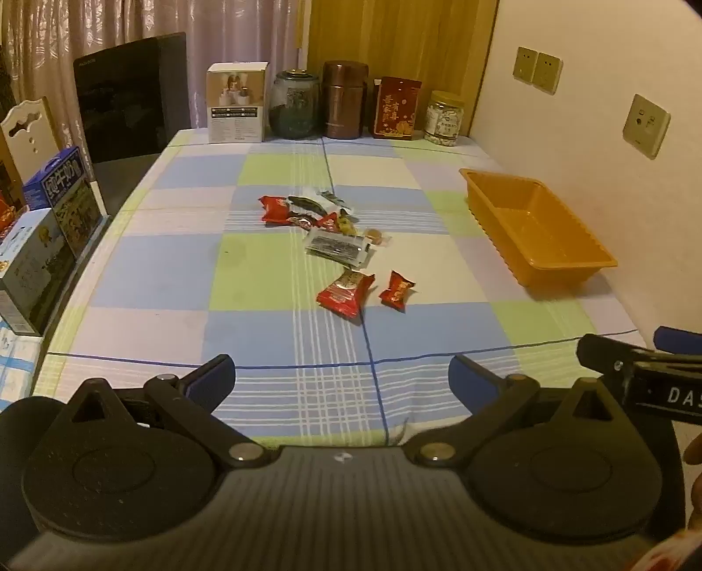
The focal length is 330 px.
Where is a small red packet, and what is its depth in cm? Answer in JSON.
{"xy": [397, 291], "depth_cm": 38.7}
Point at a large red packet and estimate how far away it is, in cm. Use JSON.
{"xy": [345, 291], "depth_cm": 36.6}
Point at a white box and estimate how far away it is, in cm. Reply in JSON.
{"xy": [237, 103], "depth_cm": 64.3}
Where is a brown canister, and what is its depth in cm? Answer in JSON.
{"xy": [345, 99], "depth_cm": 70.7}
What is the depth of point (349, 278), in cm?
37.8
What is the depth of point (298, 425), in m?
0.27
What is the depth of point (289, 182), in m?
0.59
